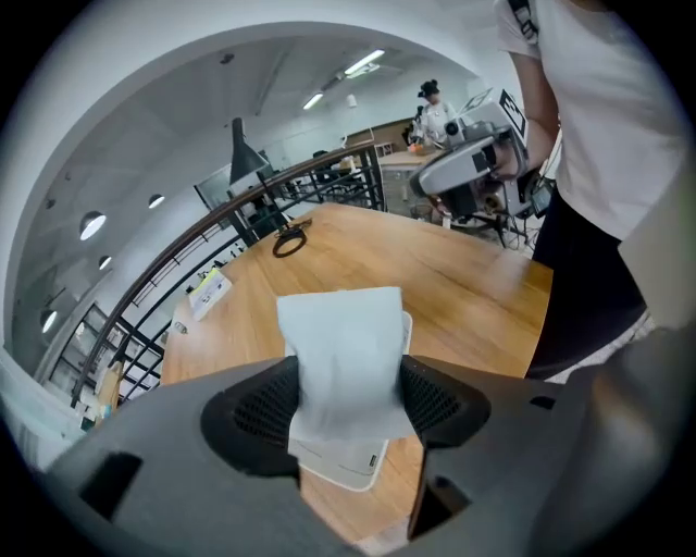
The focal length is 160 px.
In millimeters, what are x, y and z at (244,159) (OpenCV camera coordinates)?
(-313, -357, 388)

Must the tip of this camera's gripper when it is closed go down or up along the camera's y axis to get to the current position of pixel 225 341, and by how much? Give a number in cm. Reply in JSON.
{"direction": "down", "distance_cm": 11.8}

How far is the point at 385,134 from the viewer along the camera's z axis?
4.231 metres

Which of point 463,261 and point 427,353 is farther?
point 463,261

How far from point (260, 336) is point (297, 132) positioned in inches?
304.11

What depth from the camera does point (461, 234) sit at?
0.389 meters

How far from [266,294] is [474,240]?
0.587 metres

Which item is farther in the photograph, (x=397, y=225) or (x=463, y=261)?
(x=397, y=225)

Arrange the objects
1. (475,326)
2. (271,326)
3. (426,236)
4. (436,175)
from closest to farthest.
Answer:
(436,175) < (475,326) < (271,326) < (426,236)

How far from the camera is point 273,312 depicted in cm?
38.9

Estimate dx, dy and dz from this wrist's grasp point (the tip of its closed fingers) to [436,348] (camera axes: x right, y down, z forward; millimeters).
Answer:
(131, 59, 117)

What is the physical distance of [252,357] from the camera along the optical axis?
1.015ft

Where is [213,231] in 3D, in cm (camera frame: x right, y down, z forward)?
(-524.4, -179.5, 530.1)

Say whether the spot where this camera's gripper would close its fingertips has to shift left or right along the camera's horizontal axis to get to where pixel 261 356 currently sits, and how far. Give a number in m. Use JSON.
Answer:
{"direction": "left", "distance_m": 0.190}

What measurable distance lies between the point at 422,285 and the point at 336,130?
26.644ft

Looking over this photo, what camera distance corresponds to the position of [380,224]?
1.775 feet

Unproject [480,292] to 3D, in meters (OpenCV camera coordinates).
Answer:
(0.254, 0.029, 0.265)

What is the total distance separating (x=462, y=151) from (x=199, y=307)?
809mm

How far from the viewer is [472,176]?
0.410 feet

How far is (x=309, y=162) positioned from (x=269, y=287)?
3.564 feet

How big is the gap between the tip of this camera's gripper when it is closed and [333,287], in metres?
0.286

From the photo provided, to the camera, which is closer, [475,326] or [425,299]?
[475,326]

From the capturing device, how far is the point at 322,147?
19.197 ft

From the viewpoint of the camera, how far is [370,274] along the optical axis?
0.386 metres

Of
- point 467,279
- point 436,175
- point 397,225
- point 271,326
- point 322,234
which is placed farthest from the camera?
point 322,234

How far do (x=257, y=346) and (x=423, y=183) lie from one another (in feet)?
1.365

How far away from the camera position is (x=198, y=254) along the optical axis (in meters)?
4.967
